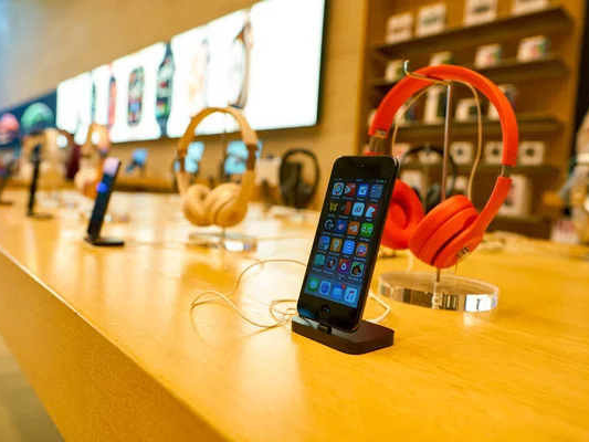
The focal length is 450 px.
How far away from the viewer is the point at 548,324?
47cm

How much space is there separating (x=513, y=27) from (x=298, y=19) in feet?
4.72

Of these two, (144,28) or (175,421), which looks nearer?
(175,421)

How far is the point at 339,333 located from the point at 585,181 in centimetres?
97

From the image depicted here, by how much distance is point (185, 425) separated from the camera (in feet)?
0.81

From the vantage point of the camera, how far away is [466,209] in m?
0.50

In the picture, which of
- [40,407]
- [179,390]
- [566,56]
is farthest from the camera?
[566,56]

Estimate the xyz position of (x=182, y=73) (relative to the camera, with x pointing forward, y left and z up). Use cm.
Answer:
(428, 106, 139)

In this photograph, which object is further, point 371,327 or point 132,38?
point 132,38

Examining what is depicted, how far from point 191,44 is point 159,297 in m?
4.14

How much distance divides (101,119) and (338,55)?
377 cm

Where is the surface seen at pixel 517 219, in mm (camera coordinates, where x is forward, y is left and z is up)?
(2283, -1119, 8)

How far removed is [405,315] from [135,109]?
504 cm

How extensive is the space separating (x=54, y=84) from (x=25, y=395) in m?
7.11

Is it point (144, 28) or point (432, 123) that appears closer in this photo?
point (432, 123)

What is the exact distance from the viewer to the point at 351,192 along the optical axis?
42cm

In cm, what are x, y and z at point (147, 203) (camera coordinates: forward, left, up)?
(199, 65, 8)

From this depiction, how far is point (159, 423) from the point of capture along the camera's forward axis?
0.89 ft

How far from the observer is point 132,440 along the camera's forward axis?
301 mm

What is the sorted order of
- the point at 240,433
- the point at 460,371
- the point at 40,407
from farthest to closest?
the point at 40,407
the point at 460,371
the point at 240,433

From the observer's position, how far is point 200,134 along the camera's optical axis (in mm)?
4087

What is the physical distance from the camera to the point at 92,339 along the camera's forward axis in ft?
1.22

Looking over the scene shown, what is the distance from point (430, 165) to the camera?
99.5 inches
